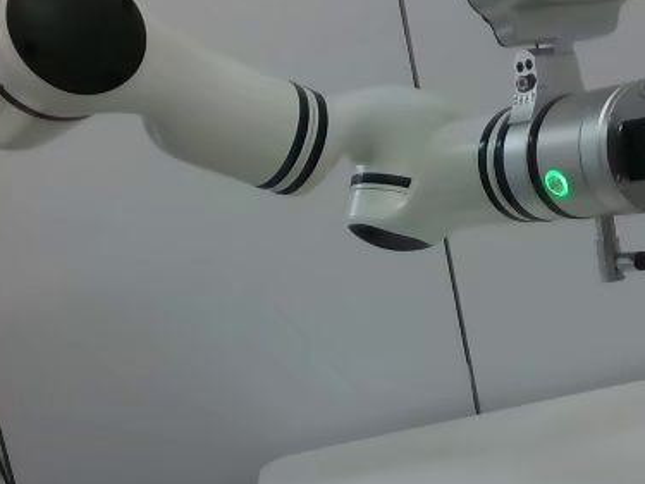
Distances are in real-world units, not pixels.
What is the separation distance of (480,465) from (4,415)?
0.40 metres

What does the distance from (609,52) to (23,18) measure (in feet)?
1.76

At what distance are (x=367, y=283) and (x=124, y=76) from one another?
0.42 meters

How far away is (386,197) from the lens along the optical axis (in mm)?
558

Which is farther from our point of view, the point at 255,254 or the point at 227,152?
the point at 255,254

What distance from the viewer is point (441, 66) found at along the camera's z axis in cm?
84.7

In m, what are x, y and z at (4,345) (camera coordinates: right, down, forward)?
(-0.259, 0.085, 0.869)

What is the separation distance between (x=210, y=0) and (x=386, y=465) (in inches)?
15.31

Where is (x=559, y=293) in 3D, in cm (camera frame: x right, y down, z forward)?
(20.1, 4.4, 87.2)

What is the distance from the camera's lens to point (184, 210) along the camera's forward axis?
85.7cm

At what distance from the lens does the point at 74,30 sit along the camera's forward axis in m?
0.46

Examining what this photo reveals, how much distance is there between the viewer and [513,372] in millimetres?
876

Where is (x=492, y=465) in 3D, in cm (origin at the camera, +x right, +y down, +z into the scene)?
(12.1, 15.9, 73.3)

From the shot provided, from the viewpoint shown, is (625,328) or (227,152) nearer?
(227,152)

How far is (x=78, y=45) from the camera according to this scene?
0.46 m

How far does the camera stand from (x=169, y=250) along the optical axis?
2.823ft

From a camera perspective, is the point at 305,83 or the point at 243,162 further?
the point at 305,83

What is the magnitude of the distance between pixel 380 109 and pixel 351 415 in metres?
0.39

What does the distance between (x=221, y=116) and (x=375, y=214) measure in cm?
10.3

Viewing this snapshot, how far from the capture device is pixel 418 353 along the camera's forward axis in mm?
873

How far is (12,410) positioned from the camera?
2.872 feet
